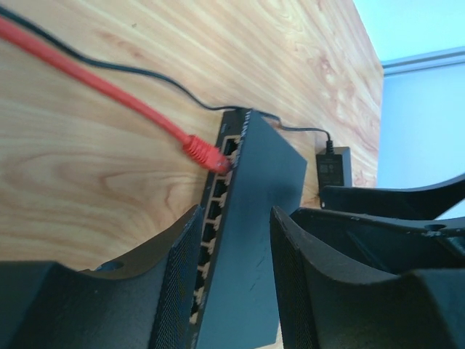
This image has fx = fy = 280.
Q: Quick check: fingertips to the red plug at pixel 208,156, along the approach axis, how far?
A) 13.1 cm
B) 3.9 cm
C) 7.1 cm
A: B)
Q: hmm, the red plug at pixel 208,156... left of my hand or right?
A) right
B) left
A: B)
